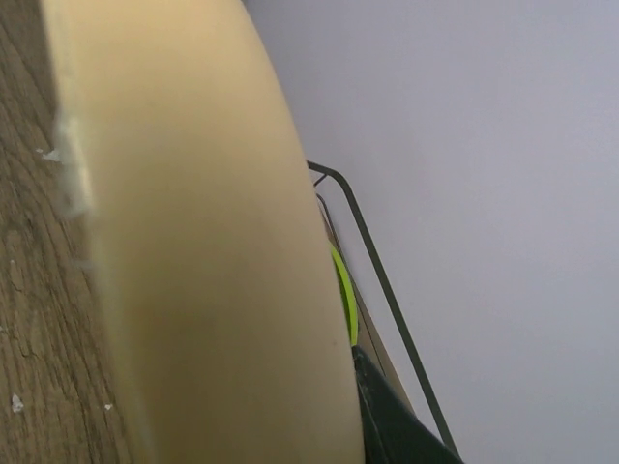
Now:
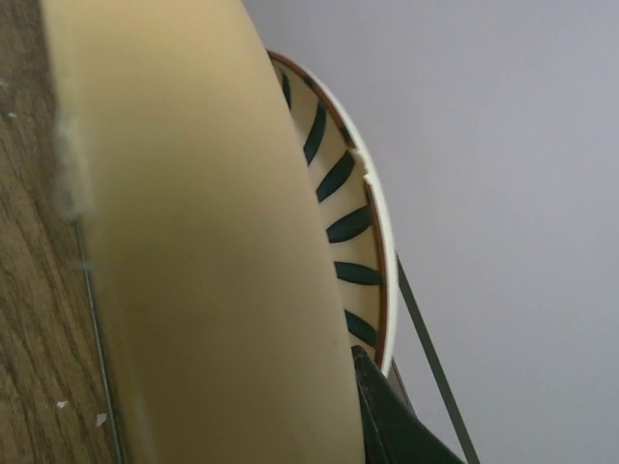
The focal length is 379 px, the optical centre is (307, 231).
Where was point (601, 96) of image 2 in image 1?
[573, 142]
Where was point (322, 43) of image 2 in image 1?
[331, 102]
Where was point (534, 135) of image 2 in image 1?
[518, 178]
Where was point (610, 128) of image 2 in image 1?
[584, 170]
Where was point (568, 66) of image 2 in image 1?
[542, 116]
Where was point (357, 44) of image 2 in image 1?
[360, 102]
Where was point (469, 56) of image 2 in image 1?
[456, 110]
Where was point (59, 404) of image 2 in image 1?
[106, 406]
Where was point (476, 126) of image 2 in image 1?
[466, 170]
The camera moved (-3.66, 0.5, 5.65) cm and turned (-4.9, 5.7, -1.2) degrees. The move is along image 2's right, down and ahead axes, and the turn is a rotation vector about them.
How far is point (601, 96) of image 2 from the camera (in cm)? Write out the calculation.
Same point in image 1: (573, 142)
Lens distortion: small
Without the rotation = (573, 142) rotated by (4.9, -5.7, 1.2) degrees = (527, 119)
Parallax in x = 527 - 601 = -74 px
Pixels from centre = 527 - 307 = 220 px
Depth = (focal length * move right - pixels from centre * move ahead) / parallax = (379 * (-3.66) - 220 * 5.65) / (-74) = (-1387.14 - 1243) / (-74) = -2630.14 / (-74) = 35.5 cm
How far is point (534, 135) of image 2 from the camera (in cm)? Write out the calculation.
Same point in image 1: (518, 178)
Lens distortion: small
Without the rotation = (518, 178) rotated by (4.9, -5.7, 1.2) degrees = (475, 152)
Parallax in x = 475 - 534 = -59 px
Pixels from centre = 475 - 307 = 168 px
Depth = (focal length * move right - pixels from centre * move ahead) / parallax = (379 * (-3.66) - 168 * 5.65) / (-59) = (-1387.14 - 949.2) / (-59) = -2336.34 / (-59) = 39.6 cm
